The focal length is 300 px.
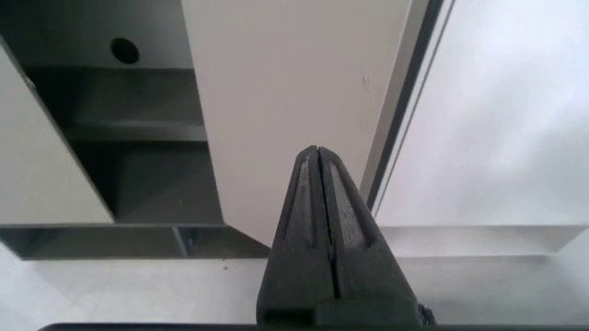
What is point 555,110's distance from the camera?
0.362 m

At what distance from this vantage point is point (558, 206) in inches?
19.45

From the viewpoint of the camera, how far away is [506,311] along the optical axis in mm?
505

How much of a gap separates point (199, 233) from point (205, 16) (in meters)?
0.419

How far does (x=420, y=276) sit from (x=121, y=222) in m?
0.520

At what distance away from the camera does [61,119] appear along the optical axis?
398 mm

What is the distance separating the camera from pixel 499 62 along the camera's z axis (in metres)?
0.315

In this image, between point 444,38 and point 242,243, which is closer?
point 444,38

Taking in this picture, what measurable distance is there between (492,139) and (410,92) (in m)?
0.145

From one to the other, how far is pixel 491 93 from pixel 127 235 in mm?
623

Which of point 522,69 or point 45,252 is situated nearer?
point 522,69

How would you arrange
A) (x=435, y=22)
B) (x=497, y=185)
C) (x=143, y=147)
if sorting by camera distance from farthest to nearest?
1. (x=143, y=147)
2. (x=497, y=185)
3. (x=435, y=22)

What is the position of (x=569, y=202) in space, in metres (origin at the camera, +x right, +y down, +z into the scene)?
(0.447, 0.054, 0.489)

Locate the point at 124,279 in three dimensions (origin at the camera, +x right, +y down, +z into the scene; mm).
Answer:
(-298, 191, 516)

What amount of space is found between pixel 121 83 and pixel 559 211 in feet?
2.467

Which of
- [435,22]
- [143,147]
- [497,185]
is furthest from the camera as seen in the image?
[143,147]

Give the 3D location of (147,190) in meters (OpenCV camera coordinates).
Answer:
(-0.253, 0.036, 0.508)

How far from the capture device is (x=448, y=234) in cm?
55.1

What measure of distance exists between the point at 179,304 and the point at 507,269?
1.956 feet

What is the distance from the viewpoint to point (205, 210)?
0.485 meters

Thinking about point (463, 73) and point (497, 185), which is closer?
point (463, 73)

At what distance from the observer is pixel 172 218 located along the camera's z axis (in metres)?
0.474

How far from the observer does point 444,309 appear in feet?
1.653
